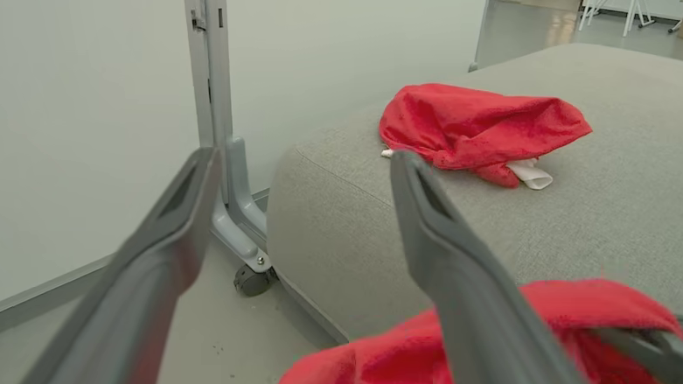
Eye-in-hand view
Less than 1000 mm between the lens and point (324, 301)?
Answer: yes
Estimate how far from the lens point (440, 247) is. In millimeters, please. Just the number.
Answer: 84
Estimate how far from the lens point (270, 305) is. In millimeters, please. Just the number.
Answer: 804
